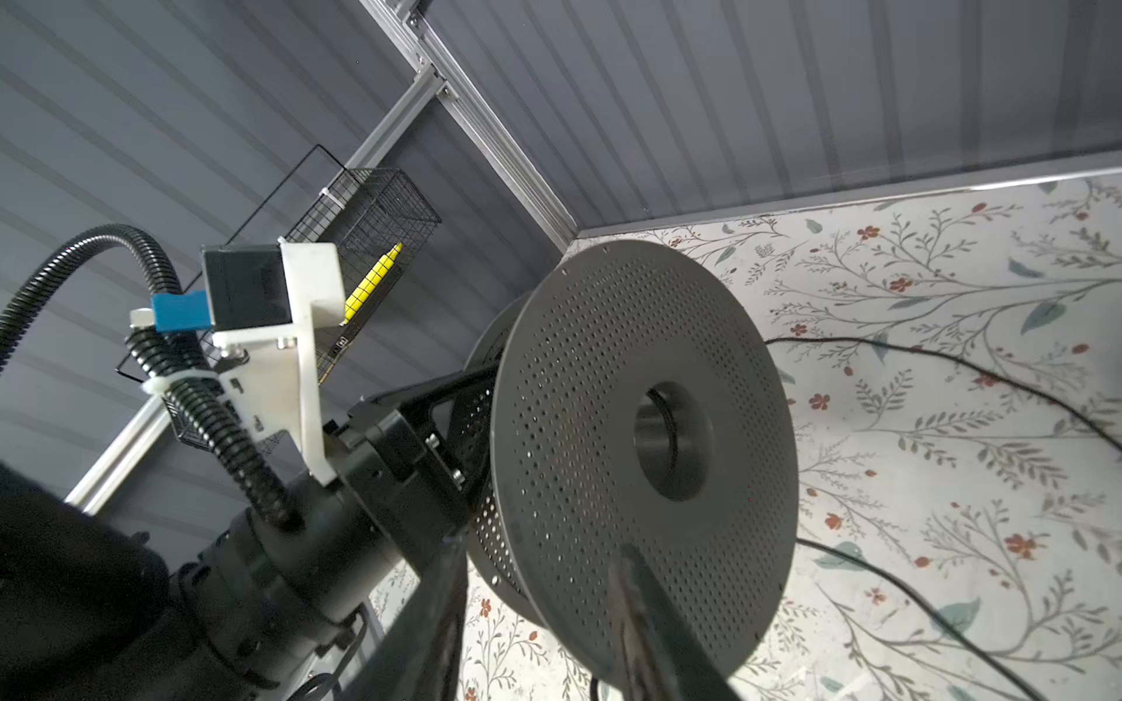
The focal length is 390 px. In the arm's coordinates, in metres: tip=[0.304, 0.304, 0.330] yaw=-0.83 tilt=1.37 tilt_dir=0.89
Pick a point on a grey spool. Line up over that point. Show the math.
Grey spool: at (577, 395)
Going straight down, the gripper lands: below the picture
Gap right in the picture ~ -0.002 m
Gap up in the picture ~ 0.075 m
Picture right, in the arm's axes = (cos(yaw), sin(yaw)) = (cos(-0.83), sin(-0.83)) = (0.675, -0.738)
Picture up, in the arm's axes = (-sin(yaw), cos(yaw)) = (0.738, 0.675)
Move = gap right * picture right + gap up * picture up = -0.002 * (0.675, -0.738) + 0.075 * (0.738, 0.675) = (0.054, 0.052) m
Goal = tip + move = (0.304, 0.304) + (0.054, 0.052) = (0.358, 0.356) m
Length of the move = sqrt(0.054**2 + 0.052**2) = 0.075 m
Already lined up (within 0.02 m)? 0.075 >= 0.02, so no
